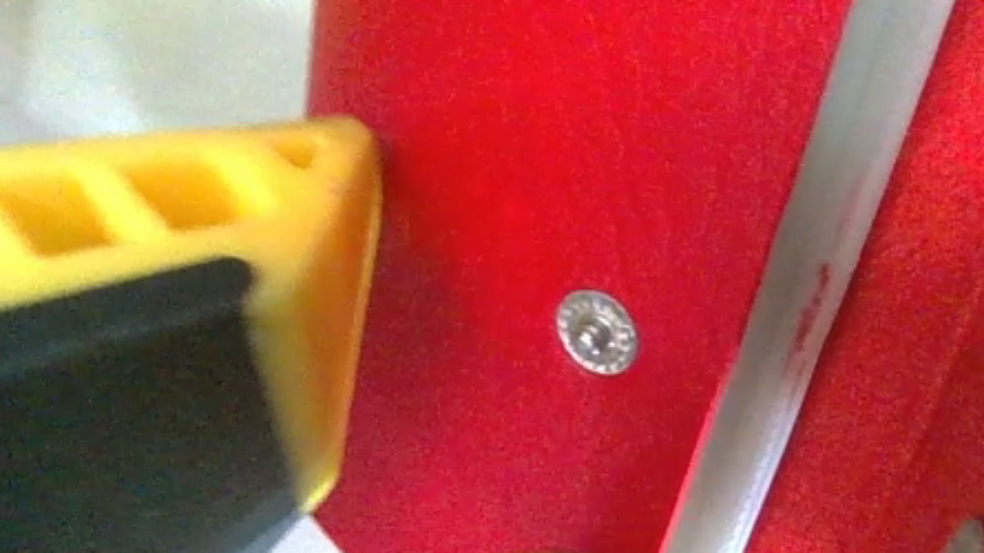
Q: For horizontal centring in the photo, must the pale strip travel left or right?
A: Left
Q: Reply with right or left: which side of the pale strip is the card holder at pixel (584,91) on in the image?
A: Left
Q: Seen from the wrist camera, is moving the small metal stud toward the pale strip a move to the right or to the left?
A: Right
